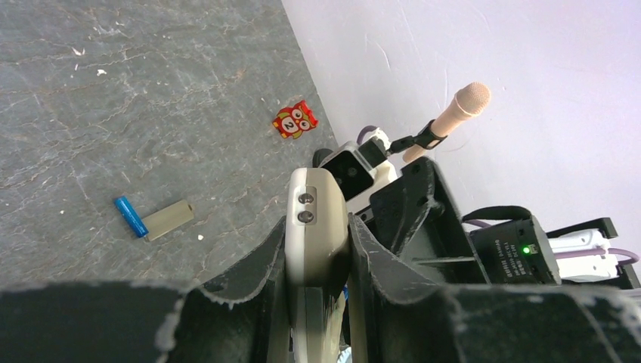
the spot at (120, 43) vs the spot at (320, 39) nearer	the spot at (120, 43)
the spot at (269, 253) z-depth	100 millimetres
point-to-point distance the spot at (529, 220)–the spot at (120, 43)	450 millimetres
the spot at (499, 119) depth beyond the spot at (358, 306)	593 millimetres
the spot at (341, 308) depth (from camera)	121 millimetres
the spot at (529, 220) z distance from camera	255 millimetres
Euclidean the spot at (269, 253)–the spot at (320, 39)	813 millimetres
